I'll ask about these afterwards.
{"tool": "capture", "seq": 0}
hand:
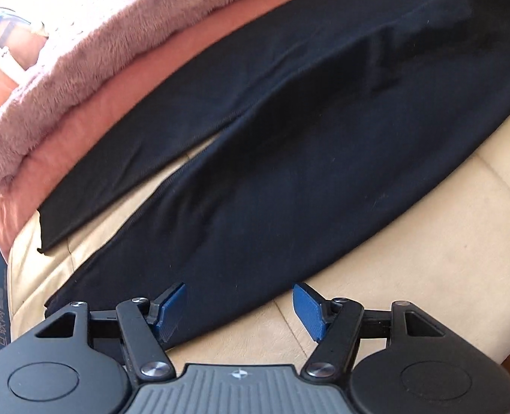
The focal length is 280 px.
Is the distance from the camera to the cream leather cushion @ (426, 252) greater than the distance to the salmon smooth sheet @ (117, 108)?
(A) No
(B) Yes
(A)
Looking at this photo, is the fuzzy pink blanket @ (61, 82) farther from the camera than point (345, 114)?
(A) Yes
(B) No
(A)
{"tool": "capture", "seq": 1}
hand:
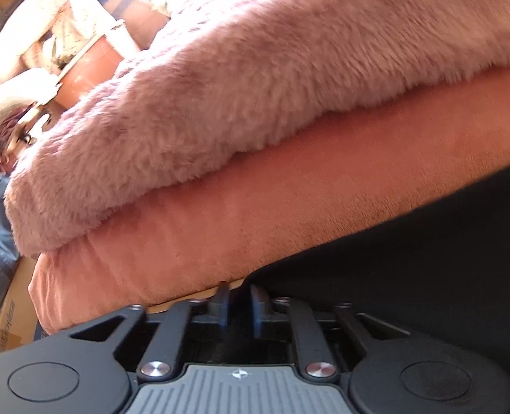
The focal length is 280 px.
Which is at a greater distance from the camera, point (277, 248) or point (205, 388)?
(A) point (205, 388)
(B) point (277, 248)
(B)
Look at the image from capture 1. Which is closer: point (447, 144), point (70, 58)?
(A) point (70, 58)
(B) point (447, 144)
(B)
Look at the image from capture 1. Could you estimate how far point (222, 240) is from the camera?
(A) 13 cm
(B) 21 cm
(B)
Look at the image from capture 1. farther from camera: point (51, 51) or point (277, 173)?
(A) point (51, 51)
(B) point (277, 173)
(A)
